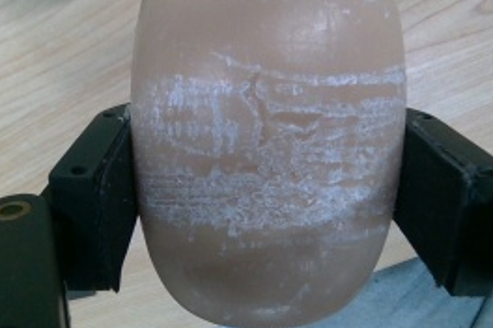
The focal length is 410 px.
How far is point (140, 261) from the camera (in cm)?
22.7
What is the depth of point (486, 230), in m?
0.070
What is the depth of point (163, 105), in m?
0.076
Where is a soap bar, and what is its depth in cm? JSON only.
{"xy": [269, 118], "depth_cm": 7.3}
